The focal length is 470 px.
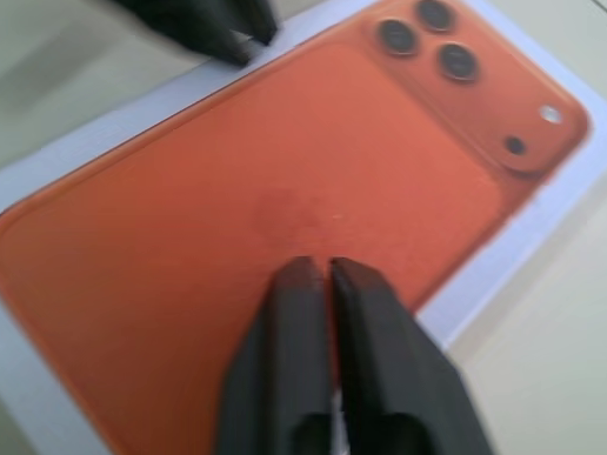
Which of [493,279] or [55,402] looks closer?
[55,402]

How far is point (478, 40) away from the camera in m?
0.155

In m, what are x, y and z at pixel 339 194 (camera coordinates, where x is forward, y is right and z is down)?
(0.116, 0.009, -0.008)

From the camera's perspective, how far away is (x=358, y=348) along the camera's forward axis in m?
0.068

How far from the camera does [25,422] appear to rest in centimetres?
8.0

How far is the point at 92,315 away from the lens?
87 millimetres

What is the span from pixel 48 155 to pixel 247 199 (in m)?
0.049

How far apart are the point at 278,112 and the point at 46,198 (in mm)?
60

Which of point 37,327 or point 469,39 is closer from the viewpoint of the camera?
point 37,327

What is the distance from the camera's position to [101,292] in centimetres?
9.0

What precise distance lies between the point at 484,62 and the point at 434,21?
2.1cm

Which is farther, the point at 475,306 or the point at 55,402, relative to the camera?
the point at 475,306

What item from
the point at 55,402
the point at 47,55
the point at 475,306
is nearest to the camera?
the point at 55,402

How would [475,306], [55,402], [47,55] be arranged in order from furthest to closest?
[47,55], [475,306], [55,402]

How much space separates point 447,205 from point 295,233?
0.137 ft

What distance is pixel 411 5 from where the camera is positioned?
15.7 cm

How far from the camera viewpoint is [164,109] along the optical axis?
11.8cm

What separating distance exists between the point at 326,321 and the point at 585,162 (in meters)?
0.113

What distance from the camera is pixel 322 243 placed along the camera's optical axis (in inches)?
4.29

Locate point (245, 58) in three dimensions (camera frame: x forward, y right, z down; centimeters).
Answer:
(13.4, -1.7, -4.9)

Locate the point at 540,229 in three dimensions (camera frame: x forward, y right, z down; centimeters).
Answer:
(12.7, 6.4, 0.1)

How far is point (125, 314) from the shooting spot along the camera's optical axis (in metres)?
0.088

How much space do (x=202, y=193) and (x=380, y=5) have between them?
0.093 meters
